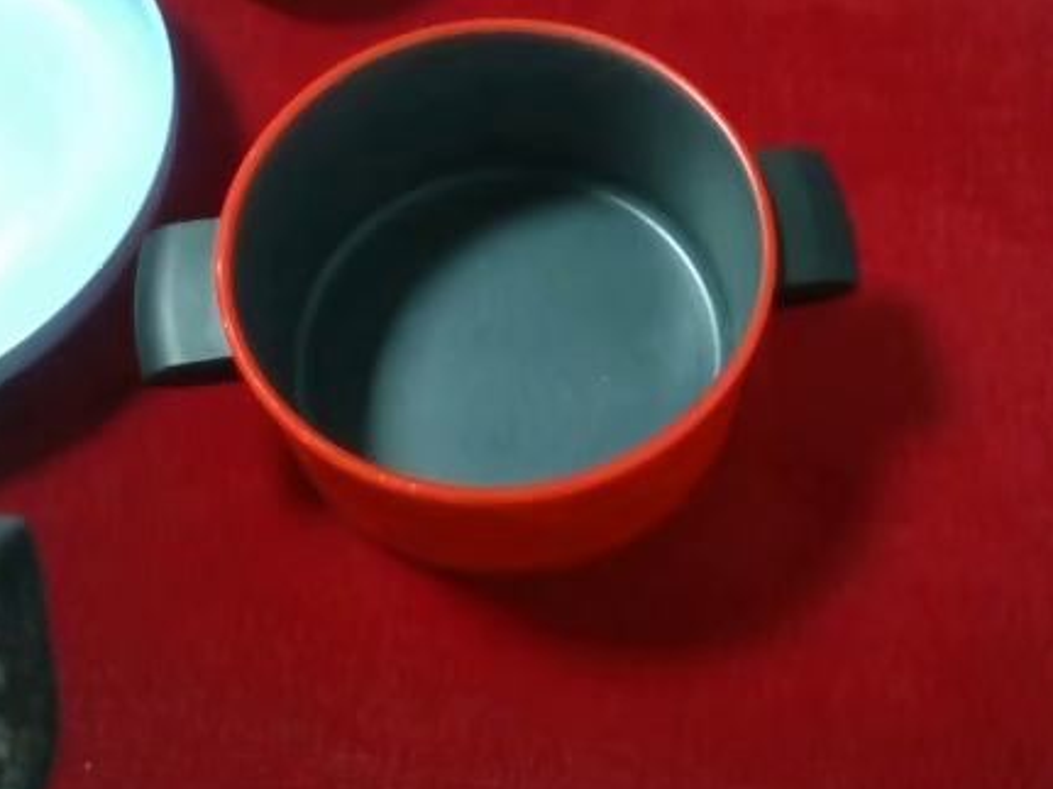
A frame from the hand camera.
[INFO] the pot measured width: 5.9 inches
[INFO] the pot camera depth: 14.4 inches
